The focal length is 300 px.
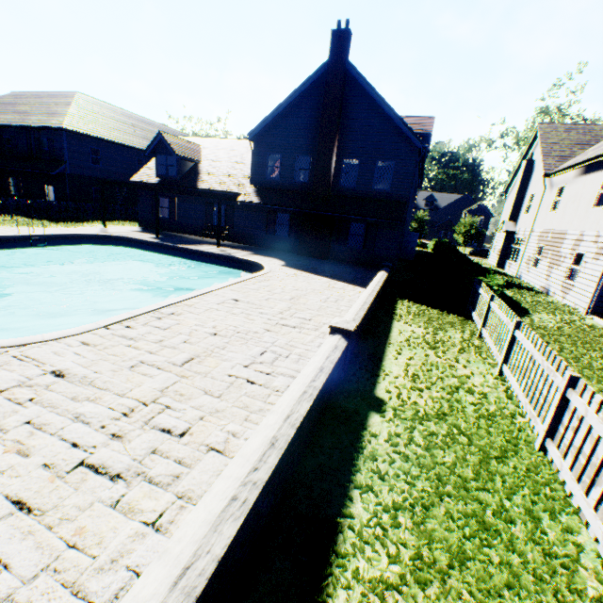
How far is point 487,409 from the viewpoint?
5.14 metres

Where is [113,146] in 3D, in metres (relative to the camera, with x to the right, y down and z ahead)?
(-18.16, -14.97, 29.12)

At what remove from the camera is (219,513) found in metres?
2.06

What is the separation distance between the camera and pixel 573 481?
352 cm

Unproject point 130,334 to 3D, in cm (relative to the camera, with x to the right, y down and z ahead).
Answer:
(-356, 68, 628)

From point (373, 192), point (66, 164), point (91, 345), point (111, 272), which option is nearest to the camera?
point (91, 345)

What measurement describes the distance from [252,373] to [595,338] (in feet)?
37.1

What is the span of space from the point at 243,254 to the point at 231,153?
37.5 ft

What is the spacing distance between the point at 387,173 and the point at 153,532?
964 inches

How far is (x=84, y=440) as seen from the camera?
3.55 m

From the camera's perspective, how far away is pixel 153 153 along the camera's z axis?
74.6ft

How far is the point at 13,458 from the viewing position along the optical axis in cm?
322

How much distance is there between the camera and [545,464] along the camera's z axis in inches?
161

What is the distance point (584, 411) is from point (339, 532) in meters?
3.21

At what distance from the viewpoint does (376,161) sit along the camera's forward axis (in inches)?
683

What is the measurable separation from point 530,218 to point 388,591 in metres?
26.2

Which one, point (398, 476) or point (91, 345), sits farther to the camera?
point (91, 345)

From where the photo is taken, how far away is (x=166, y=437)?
12.3 feet

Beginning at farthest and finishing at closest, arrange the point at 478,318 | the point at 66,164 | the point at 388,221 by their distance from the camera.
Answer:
the point at 66,164, the point at 388,221, the point at 478,318

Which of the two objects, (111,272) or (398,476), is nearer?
(398,476)

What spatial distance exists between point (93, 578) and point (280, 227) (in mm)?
19650

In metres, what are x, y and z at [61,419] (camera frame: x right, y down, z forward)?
(-3.03, 1.50, 3.81)
